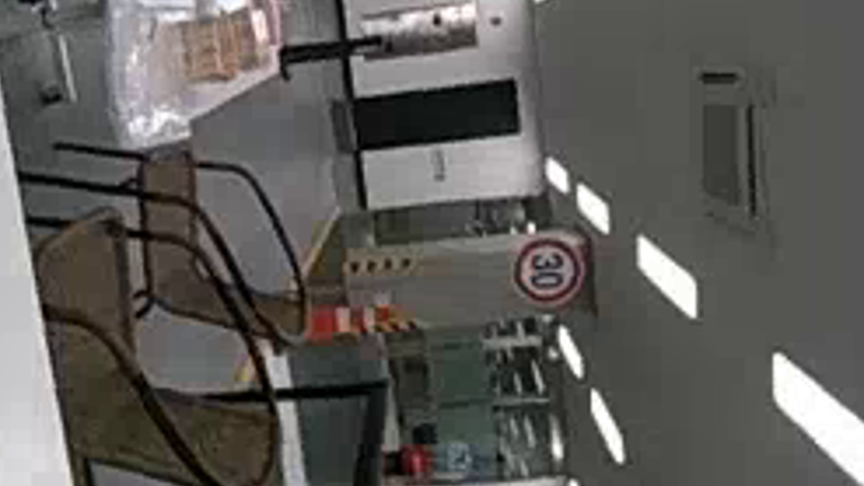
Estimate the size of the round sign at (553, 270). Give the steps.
True size ≈ 44.4 cm
Edges: (515, 270), (585, 270)
Apparent size = 585 - 515 = 70 px
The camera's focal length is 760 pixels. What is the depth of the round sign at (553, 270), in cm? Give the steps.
Depth = focal length * true size / apparent size = 760 * 44.4 / 70 = 482.1 cm
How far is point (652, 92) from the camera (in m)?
5.30
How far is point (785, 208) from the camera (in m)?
3.49
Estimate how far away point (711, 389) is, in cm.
478.8
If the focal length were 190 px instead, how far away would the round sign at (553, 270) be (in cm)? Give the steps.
Depth = focal length * true size / apparent size = 190 * 44.4 / 70 = 120.5 cm
